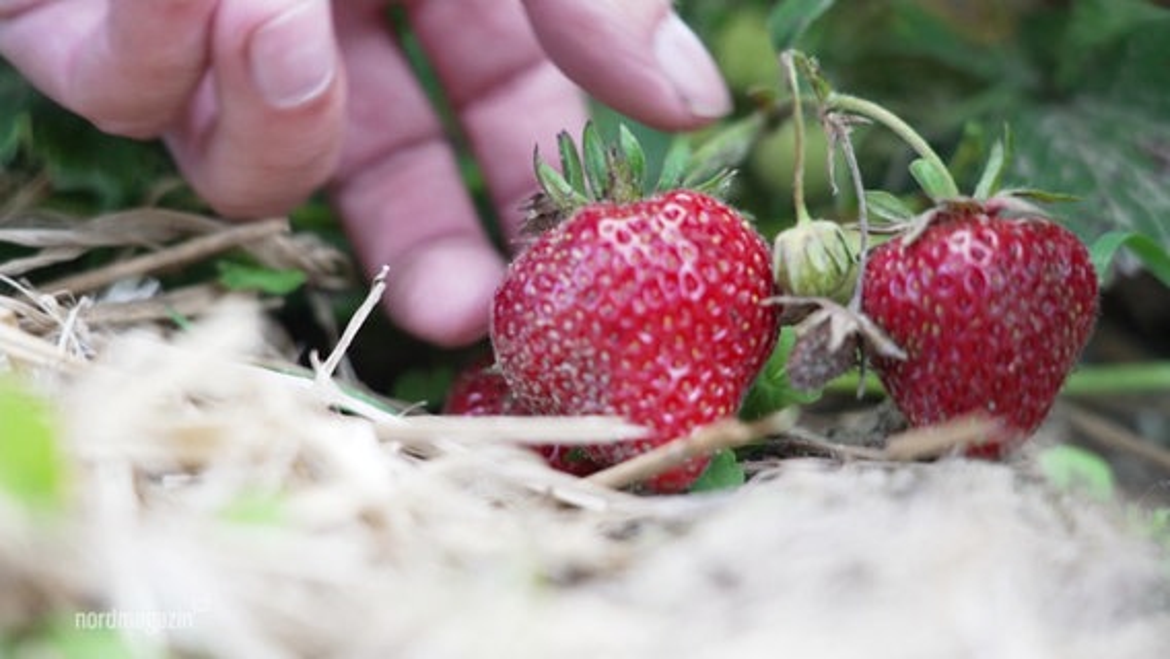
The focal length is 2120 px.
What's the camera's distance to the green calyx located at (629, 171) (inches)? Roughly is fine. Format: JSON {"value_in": 11}
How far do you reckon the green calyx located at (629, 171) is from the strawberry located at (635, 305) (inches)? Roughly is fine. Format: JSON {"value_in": 1}
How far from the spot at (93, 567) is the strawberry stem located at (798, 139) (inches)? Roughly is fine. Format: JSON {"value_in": 4}
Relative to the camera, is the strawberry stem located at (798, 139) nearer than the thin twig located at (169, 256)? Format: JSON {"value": true}
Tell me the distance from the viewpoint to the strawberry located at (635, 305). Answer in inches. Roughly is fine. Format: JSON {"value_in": 10}
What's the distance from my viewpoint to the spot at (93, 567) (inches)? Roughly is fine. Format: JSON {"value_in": 8}
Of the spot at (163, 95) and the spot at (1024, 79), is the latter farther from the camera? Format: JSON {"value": true}
